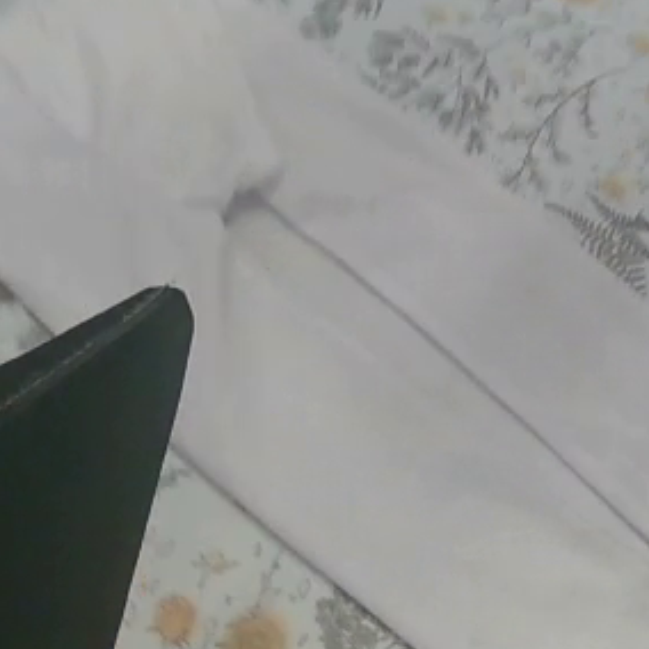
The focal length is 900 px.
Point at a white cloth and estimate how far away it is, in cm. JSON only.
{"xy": [430, 394], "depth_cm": 47.1}
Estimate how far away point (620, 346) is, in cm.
50.1
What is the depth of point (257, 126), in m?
0.523
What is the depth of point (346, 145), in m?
0.530
